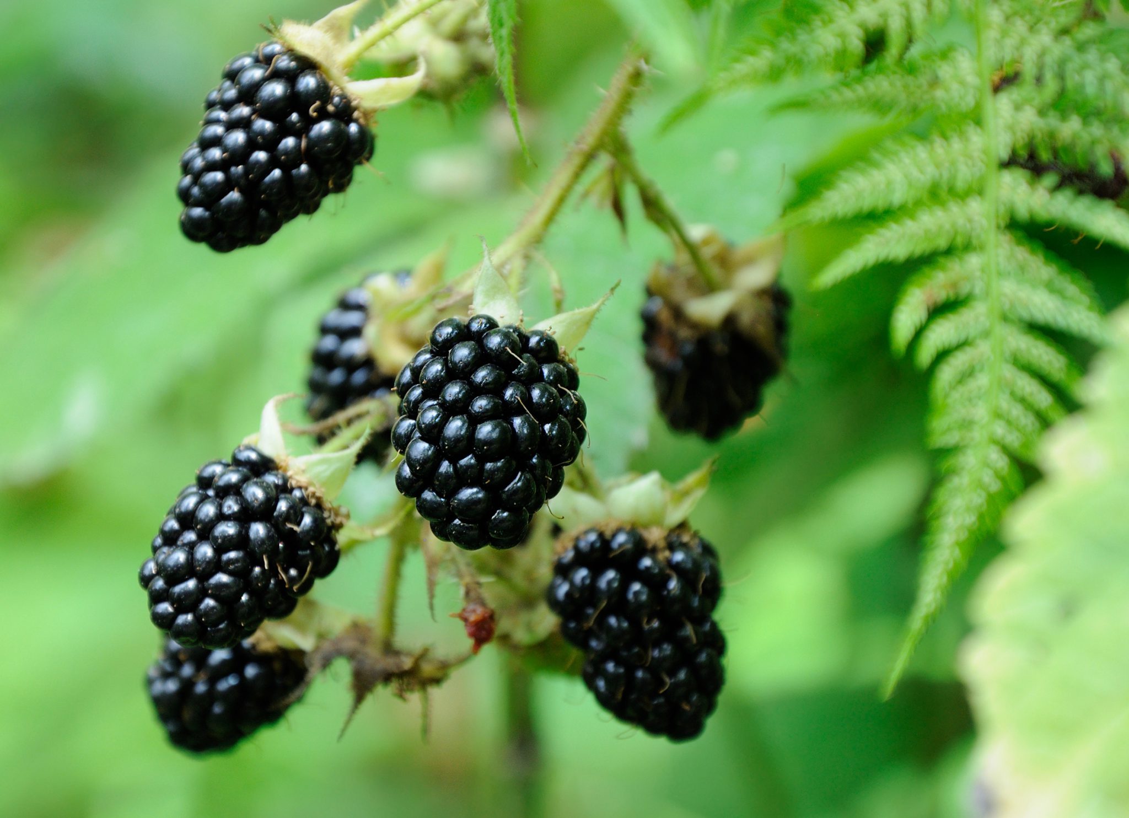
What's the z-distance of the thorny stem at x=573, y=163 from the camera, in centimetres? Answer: 16.9
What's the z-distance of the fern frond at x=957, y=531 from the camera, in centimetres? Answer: 14.8
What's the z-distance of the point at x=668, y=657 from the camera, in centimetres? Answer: 15.8
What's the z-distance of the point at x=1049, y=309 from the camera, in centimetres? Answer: 15.6
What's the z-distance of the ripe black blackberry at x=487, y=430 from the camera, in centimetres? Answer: 13.9
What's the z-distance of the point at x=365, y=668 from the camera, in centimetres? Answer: 17.0
